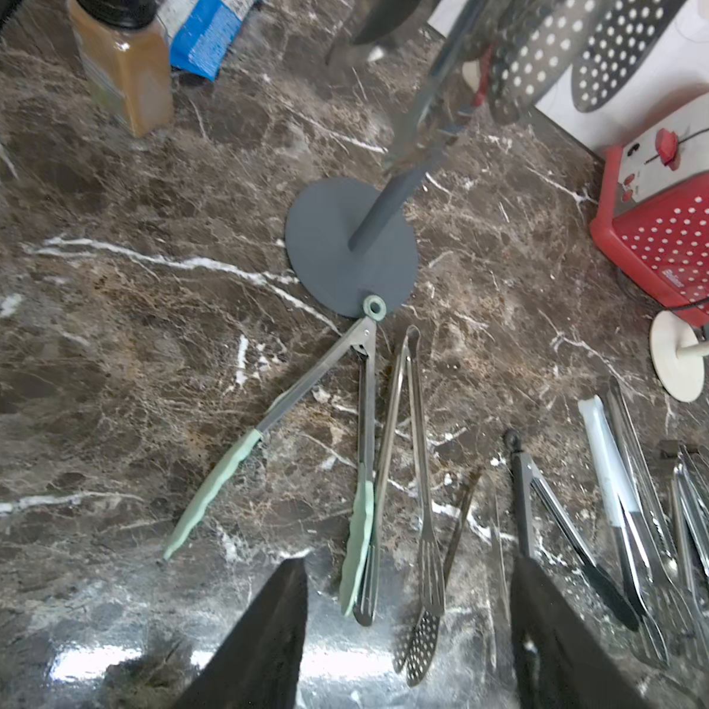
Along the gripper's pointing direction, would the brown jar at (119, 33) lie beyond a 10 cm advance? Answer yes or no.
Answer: yes
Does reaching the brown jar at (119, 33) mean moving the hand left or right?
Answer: left
